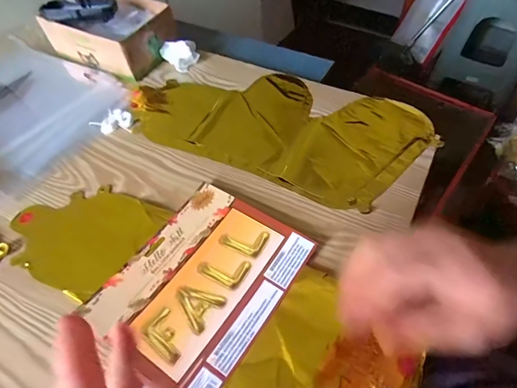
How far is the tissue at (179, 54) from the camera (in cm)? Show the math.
Edge pixels: (160, 54), (199, 55)
Real span ≈ 6.7 cm
Apparent span = sqrt((199 - 160)^2 + (55 - 54)^2) = 39 px
Focal length ≈ 350 px
Depth = focal length * real span / apparent span = 350 * 6.7 / 39 = 60.1 cm
